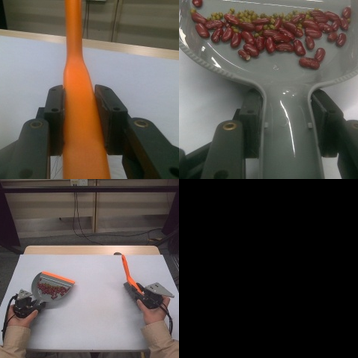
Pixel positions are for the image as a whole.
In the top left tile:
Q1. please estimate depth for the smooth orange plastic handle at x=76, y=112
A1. 3.5 inches.

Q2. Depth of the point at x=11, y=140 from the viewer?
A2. 6.6 inches.

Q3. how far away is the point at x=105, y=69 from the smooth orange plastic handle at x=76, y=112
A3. 8.9 inches.

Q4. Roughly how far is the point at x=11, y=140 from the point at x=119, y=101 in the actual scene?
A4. 5.5 inches.

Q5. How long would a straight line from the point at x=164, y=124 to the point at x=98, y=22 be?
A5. 51.7 inches.

